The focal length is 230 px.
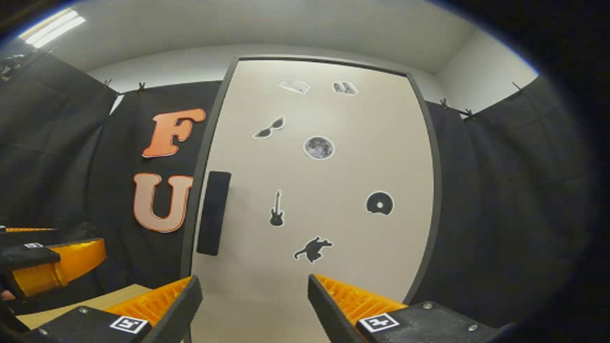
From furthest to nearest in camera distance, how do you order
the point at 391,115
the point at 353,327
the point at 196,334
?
the point at 391,115 > the point at 196,334 > the point at 353,327

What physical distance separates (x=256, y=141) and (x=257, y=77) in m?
0.170

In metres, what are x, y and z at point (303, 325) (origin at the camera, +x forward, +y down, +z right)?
(0.267, 0.266, 0.014)

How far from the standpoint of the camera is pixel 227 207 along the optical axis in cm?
30.6

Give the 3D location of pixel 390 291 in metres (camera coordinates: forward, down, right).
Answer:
(0.287, 0.205, 0.150)

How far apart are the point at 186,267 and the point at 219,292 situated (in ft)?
0.225

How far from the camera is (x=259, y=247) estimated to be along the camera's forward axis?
29.3 centimetres

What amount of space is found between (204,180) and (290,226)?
0.153m

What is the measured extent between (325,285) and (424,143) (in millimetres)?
353

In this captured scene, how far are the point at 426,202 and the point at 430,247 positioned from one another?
84 mm

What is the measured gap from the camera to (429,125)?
1.257 feet

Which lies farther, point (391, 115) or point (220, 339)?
point (391, 115)

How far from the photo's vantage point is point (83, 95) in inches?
22.77

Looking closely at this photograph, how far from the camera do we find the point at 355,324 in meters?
0.074

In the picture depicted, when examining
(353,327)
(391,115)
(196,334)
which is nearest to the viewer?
(353,327)

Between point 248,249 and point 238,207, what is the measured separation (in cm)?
7.2

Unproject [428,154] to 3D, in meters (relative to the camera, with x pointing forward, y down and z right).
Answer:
(0.363, -0.041, 0.230)

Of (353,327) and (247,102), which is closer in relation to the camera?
(353,327)

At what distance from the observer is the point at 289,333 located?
26.1 centimetres

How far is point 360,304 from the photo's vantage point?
3.76 inches

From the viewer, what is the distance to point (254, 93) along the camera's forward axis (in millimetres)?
384

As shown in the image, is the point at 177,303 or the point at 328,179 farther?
the point at 328,179

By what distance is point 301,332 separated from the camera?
26.3 centimetres
